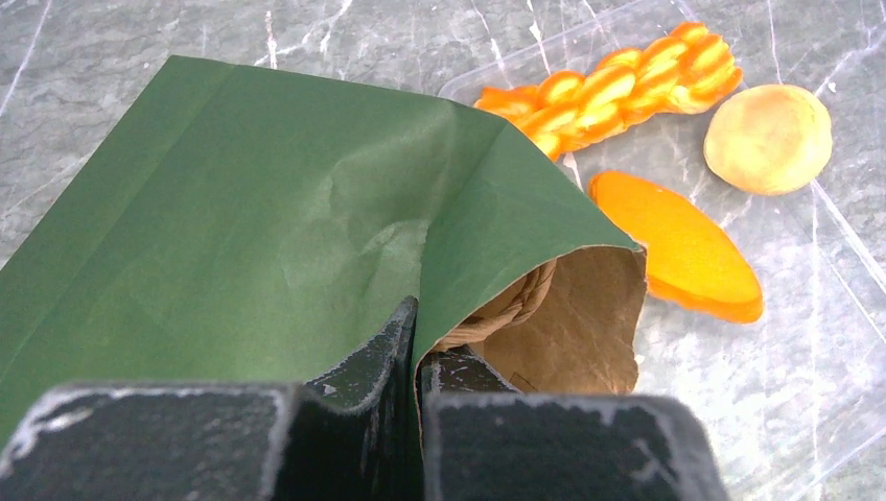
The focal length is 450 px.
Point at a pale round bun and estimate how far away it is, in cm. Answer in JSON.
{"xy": [767, 140], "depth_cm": 32.2}
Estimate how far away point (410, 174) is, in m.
0.222
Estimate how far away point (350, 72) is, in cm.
36.4
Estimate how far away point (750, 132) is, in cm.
32.8
